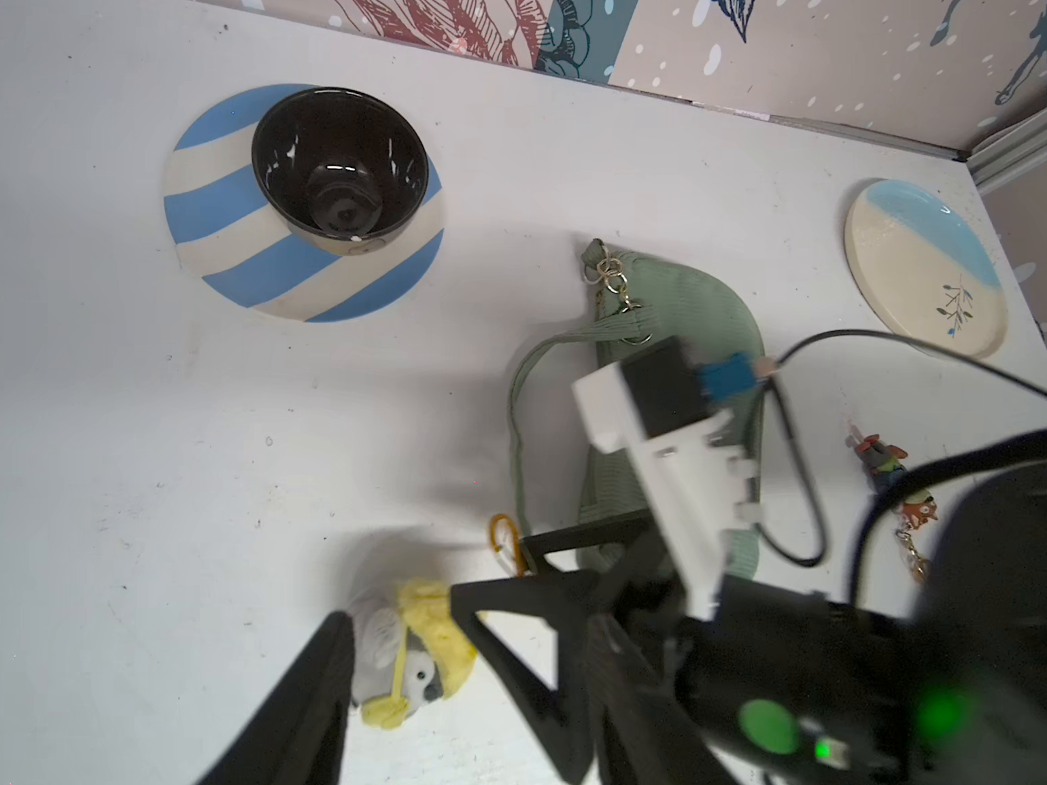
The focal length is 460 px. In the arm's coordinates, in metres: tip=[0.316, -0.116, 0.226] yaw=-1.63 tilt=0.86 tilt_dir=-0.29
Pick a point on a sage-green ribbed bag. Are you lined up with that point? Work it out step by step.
Sage-green ribbed bag: pixel (684, 303)
Spot straight below the gripper: (395, 587)
Offset right in the image ≈ 0.252 m
Offset up in the image ≈ 0.217 m
Image right, in the arm's axes = (cos(yaw), sin(yaw)) = (cos(-1.63), sin(-1.63)) = (-0.059, -0.998)
Image up, in the arm's axes = (-sin(yaw), cos(yaw)) = (0.998, -0.059)
Move = offset right × image right + offset up × image up = 0.252 × (-0.059, -0.998) + 0.217 × (0.998, -0.059) = (0.202, -0.264) m
Goal = tip + move = (0.316, -0.116) + (0.202, -0.264) = (0.518, -0.380) m
Distance to move = √(0.202² + (-0.264)²) = 0.332 m
Lined up (within 0.02 m)? 0.332 ≥ 0.02, so no
